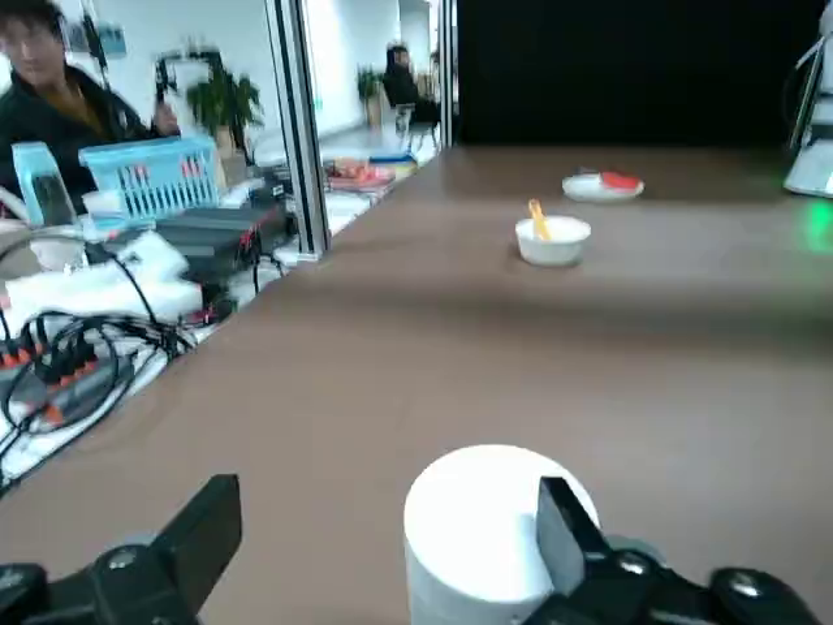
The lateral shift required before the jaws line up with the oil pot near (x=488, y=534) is 1.1 inches to the right.
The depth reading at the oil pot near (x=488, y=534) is 5.8 inches.
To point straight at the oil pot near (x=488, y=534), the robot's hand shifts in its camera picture down.
